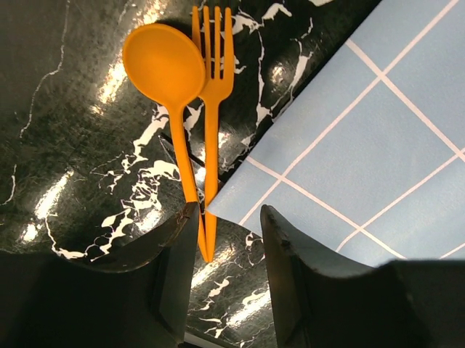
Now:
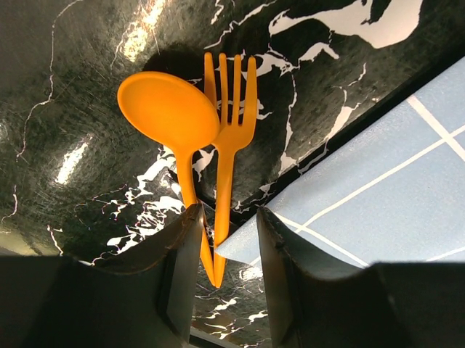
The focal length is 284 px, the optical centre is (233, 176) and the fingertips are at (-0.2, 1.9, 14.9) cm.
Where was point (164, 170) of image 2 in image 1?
[158, 131]
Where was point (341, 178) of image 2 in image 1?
[307, 123]
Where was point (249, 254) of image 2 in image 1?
[238, 210]
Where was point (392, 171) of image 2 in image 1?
[346, 111]
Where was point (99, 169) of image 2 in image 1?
[98, 137]
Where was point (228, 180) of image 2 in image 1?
[214, 131]
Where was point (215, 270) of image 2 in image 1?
[207, 241]
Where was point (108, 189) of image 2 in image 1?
[106, 159]
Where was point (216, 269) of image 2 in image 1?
[208, 239]
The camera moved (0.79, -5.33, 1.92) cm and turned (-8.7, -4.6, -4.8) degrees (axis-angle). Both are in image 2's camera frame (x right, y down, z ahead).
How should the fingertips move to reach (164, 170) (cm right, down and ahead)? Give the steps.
Match in image 1: (158, 131)
Lens distortion: small
Without the rotation = (158, 131) rotated by (8.7, 4.6, 4.8) degrees = (186, 81)
Disparity in y = 81 - 170 = -89 px
Pixels from centre = 81 - 176 = -95 px
Depth = (focal length * move down - pixels from centre * move ahead) / disparity = (284 * (-5.33) - (-95) * 1.92) / (-89) = (-1513.72 - (-182.4)) / (-89) = -1331.32 / (-89) = 15.0 cm
Right of the camera = (x - centre x) * depth / focal length = (164 - 233) * 15.0 / 284 = -3.6 cm
Down from the camera = (y - centre y) * depth / focal length = (170 - 176) * 15.0 / 284 = -0.3 cm
From the fingertips = (right, down, depth) - fingertips = (-3.6, -0.3, 15.0) - (-0.2, 1.9, 14.9) = (-3.4, -2.2, 0.1) cm
Between the fingers? no
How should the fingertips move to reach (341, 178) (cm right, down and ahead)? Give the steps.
Match in image 1: (307, 123)
Lens distortion: small
Without the rotation = (307, 123) rotated by (8.7, 4.6, 4.8) degrees = (342, 83)
Disparity in y = 83 - 178 = -95 px
Pixels from centre = 83 - 176 = -93 px
Depth = (focal length * move down - pixels from centre * move ahead) / disparity = (284 * (-5.33) - (-93) * 1.92) / (-95) = (-1513.72 - (-178.56)) / (-95) = -1335.16 / (-95) = 14.1 cm
Right of the camera = (x - centre x) * depth / focal length = (341 - 233) * 14.1 / 284 = 5.4 cm
Down from the camera = (y - centre y) * depth / focal length = (178 - 176) * 14.1 / 284 = 0.1 cm
From the fingertips = (right, down, depth) - fingertips = (5.4, 0.1, 14.1) - (-0.2, 1.9, 14.9) = (5.6, -1.8, -0.8) cm
Between the fingers? no
